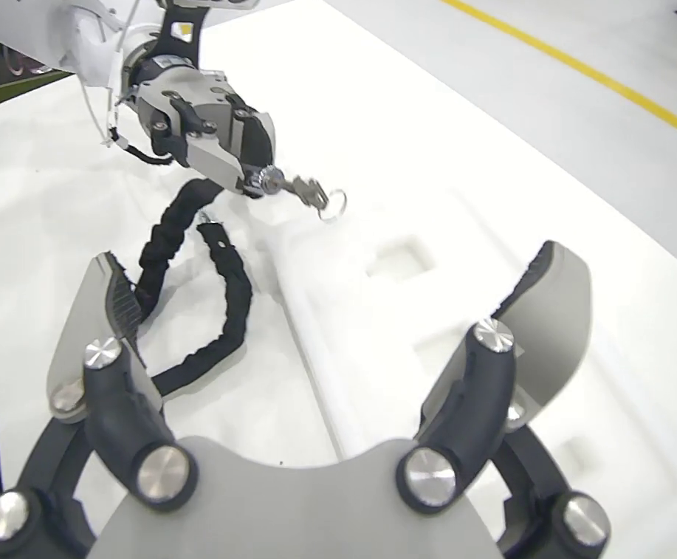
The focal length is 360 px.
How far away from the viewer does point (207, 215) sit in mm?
358

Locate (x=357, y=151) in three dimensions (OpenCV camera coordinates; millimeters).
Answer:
(20, -151, 407)

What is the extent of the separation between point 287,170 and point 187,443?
0.364 metres

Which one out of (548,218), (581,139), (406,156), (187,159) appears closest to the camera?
(187,159)

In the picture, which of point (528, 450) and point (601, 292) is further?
point (601, 292)

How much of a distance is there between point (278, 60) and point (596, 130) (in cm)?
145.1

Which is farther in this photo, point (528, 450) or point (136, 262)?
point (136, 262)

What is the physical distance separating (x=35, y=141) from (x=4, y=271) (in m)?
0.209

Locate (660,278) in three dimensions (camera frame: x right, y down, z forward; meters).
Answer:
(0.299, 0.001, 0.334)

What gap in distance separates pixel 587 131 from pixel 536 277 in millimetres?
1695

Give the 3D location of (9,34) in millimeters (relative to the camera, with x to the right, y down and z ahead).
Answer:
(-292, -214, 252)

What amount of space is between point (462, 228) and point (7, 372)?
418mm

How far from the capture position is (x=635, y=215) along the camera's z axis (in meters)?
1.161

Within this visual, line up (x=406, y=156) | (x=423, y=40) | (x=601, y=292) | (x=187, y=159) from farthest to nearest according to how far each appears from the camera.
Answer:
(x=423, y=40), (x=406, y=156), (x=601, y=292), (x=187, y=159)

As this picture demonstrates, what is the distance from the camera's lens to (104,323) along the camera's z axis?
0.288ft

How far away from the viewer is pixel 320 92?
0.459 meters

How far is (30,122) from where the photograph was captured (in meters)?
0.435

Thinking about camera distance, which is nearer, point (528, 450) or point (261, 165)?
point (528, 450)

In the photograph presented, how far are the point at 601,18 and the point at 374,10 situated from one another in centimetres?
133.2

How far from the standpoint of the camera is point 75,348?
0.085 metres

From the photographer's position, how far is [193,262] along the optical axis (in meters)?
0.338

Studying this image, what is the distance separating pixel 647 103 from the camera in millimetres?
1471

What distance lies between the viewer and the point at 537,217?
14.36 inches
